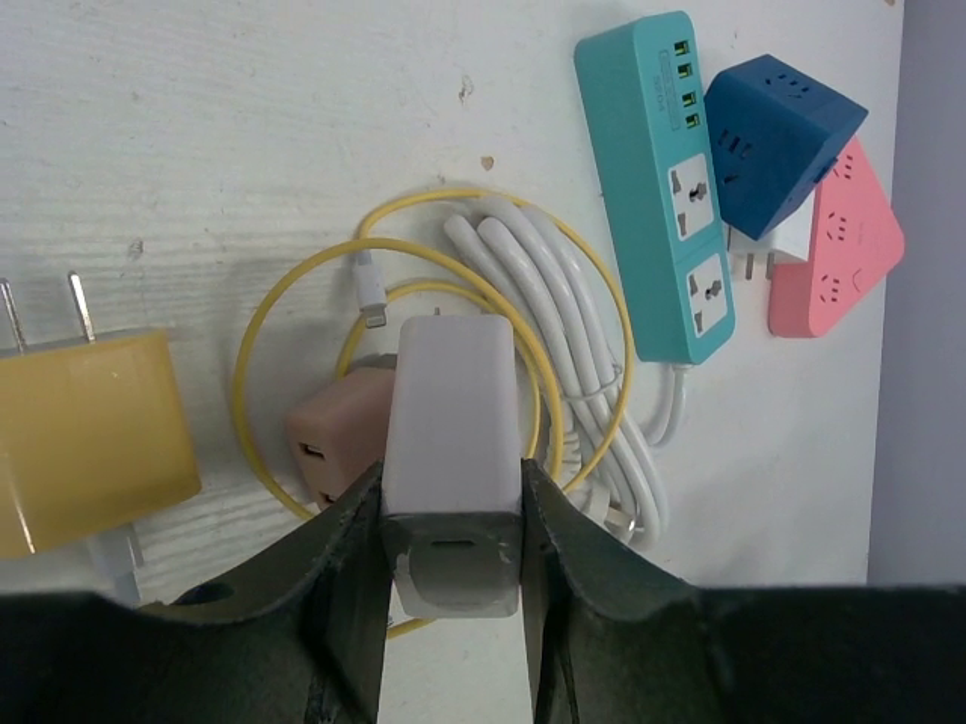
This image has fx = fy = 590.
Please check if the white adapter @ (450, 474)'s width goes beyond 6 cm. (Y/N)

N

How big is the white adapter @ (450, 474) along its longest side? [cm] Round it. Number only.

7

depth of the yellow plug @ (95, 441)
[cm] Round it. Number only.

13

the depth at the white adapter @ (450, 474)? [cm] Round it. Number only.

12

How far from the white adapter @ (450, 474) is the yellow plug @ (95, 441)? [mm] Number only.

80

